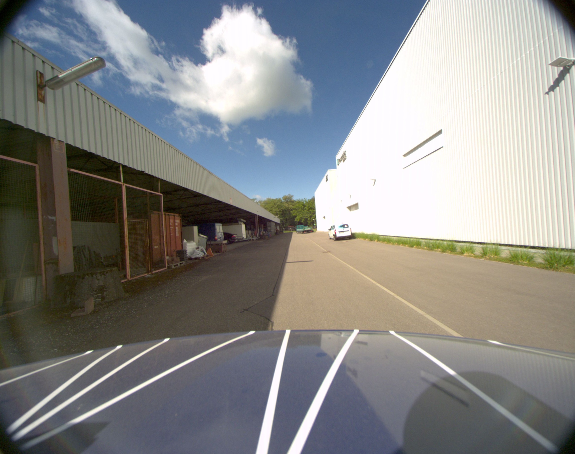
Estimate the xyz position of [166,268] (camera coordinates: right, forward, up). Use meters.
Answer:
(-5.34, 8.82, -1.73)

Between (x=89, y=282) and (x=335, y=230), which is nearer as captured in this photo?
(x=89, y=282)

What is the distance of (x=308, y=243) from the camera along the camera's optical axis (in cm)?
2102

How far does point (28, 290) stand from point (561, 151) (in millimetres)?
15228

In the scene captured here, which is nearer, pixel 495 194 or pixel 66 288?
pixel 66 288

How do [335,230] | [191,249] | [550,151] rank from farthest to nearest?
[335,230] > [191,249] > [550,151]

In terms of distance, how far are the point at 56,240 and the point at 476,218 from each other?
1535 cm

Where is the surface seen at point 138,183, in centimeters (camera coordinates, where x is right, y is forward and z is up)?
(-989, 1332, 300)

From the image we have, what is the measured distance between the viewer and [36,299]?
461 centimetres

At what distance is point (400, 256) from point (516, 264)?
13.7 feet

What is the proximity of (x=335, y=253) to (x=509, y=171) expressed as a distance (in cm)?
861

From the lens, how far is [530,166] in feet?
24.4

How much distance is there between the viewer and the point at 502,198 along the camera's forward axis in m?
8.49

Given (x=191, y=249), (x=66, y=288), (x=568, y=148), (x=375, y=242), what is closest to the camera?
(x=66, y=288)

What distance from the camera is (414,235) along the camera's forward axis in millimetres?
15028

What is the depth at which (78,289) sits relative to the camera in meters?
4.30

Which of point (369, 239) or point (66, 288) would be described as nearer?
point (66, 288)

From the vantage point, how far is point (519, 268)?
578 cm

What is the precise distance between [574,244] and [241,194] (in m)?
21.2

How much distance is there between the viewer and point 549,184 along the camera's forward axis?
6917mm

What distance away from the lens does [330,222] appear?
49.6 metres

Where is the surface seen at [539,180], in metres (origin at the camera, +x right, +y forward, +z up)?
(8.90, 7.17, 1.73)

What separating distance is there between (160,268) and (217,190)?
7.70 metres
